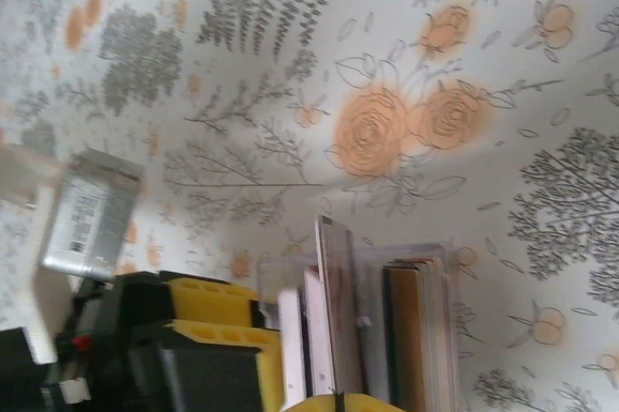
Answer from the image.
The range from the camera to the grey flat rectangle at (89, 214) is 14.5cm.
